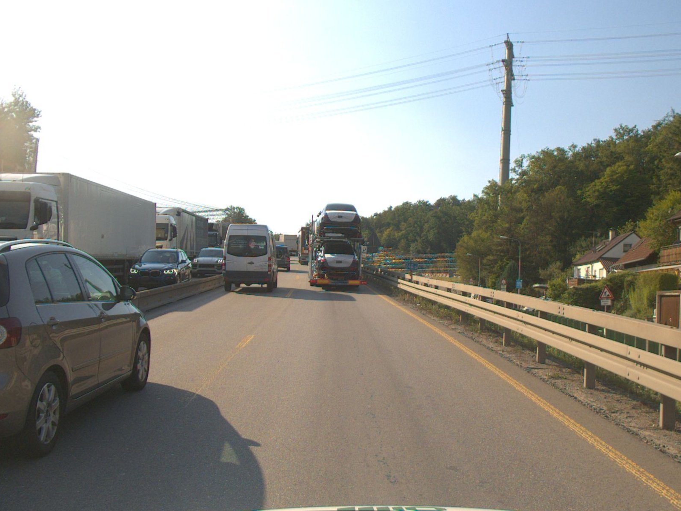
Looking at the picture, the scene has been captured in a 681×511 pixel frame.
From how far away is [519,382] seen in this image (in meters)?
8.38

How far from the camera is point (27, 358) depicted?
4909 mm

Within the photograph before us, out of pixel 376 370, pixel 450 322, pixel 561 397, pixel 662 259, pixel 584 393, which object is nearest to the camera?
pixel 561 397

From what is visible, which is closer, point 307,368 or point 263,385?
point 263,385

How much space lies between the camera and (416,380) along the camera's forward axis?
842 centimetres

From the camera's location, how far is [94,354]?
6112 millimetres

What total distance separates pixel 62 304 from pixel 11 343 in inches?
41.4

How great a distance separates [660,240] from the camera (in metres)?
50.9

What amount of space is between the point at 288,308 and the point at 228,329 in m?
5.67

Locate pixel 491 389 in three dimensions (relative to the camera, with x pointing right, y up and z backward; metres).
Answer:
(1.73, -1.46, -7.83)

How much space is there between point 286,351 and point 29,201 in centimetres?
1383

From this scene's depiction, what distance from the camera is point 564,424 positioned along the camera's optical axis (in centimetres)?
624

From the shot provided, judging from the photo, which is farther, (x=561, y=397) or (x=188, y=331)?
(x=188, y=331)

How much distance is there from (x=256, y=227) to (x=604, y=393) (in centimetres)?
2002

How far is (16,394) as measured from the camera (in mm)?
4561

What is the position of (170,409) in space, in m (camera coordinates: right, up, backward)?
(-1.65, -1.43, -6.73)

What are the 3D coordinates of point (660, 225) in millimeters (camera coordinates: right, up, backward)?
(23757, 2129, -50489)

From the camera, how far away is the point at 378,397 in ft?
24.1

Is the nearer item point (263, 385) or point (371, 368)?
point (263, 385)

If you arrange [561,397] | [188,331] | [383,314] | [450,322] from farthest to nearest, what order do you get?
[383,314]
[450,322]
[188,331]
[561,397]

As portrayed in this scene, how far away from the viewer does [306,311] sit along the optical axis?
738 inches

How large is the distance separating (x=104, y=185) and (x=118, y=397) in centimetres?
2253

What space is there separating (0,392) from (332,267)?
27288mm
